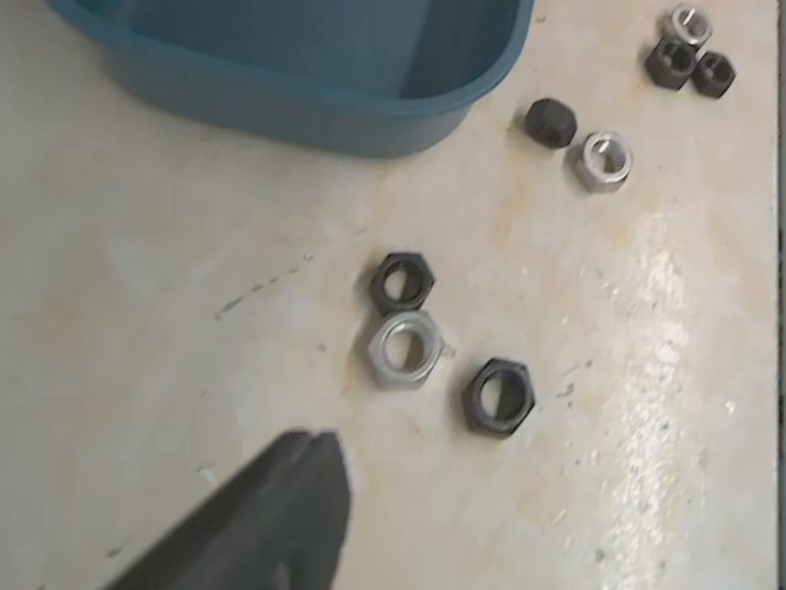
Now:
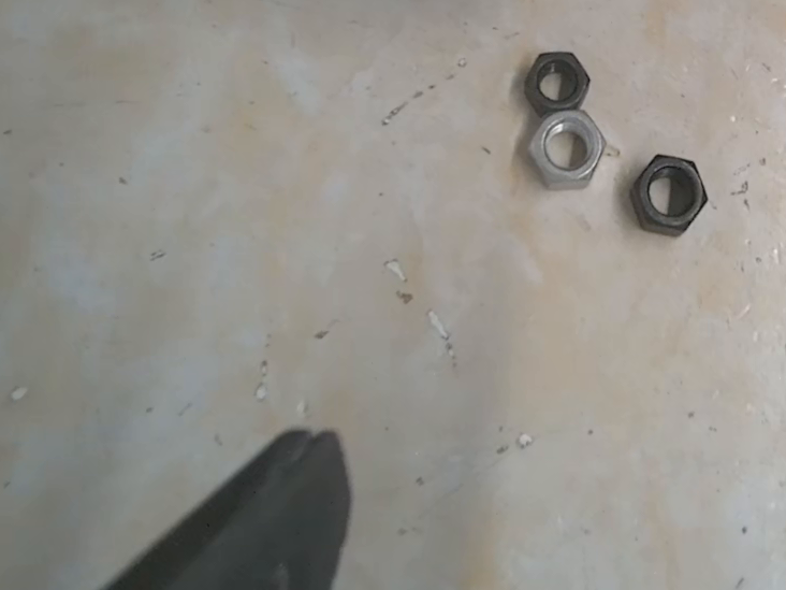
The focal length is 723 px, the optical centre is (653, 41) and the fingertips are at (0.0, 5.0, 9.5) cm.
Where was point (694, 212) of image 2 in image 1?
[521, 416]
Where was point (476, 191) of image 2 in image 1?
[306, 391]
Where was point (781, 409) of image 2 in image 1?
out of view
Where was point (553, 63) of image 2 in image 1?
[401, 264]
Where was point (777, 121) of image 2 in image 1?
[605, 325]
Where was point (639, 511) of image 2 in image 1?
out of view
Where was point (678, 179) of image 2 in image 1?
[510, 382]
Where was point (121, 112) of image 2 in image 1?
out of view
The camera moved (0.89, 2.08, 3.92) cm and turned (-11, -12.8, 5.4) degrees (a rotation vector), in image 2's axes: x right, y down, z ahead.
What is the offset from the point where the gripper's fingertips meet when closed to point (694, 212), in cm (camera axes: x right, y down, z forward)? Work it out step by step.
Match in image 1: (521, 416)
Lens distortion: small, but non-square pixels can throw off triangulation
Estimated depth: about 24.3 cm
Right of the camera: about 1.3 cm
Down from the camera: about 5.4 cm
Offset = (right, down, depth) - fingertips = (1.3, 5.4, 24.3) - (0.0, 5.0, 9.5) = (1.3, 0.4, 14.8) cm
Would closing now pinch that exact spot? no
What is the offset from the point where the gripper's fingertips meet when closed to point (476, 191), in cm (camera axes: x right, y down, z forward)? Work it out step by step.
Match in image 1: (306, 391)
Lens distortion: small, but non-square pixels can throw off triangulation
Estimated depth: about 24.2 cm
Right of the camera: about -6.0 cm
Down from the camera: about 4.7 cm
Offset = (right, down, depth) - fingertips = (-6.0, 4.7, 24.2) - (0.0, 5.0, 9.5) = (-6.0, -0.3, 14.7) cm
Would closing now pinch that exact spot? no
